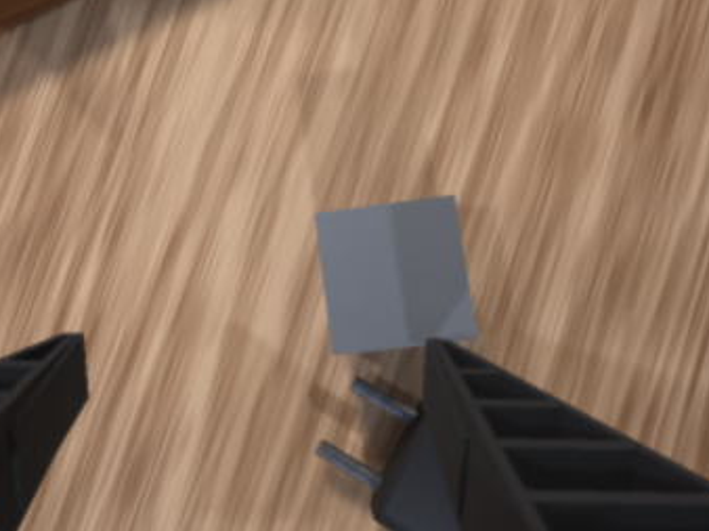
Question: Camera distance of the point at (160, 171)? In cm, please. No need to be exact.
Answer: 18 cm.

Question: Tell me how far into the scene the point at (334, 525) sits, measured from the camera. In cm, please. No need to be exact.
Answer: 18 cm.

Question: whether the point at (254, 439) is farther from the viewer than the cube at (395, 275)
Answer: Yes.

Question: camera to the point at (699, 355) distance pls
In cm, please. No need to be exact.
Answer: 17 cm.

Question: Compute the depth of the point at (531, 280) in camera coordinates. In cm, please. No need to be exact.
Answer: 17 cm.

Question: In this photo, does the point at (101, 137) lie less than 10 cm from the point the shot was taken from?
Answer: No.

